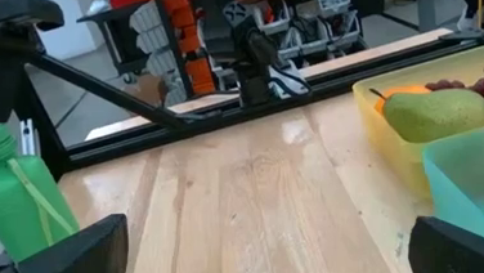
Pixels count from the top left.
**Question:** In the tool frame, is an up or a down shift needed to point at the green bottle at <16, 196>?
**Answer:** Move the gripper down.

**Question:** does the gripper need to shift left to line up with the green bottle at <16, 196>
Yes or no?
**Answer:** yes

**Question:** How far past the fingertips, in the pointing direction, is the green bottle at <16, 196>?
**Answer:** Around 0.253m to go.

